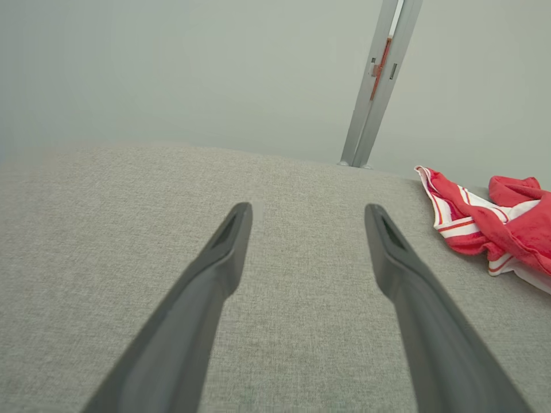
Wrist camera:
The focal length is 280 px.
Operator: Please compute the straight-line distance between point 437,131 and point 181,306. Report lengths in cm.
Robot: Roughly 78.5 cm.
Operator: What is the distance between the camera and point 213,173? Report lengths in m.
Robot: Its depth is about 0.352 m.
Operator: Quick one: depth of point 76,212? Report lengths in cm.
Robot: Around 26.9 cm.
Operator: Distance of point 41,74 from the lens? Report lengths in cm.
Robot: Somewhere near 66.8 cm.
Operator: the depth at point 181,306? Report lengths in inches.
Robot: About 2.7 in from the camera.
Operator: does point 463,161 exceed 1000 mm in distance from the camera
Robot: no
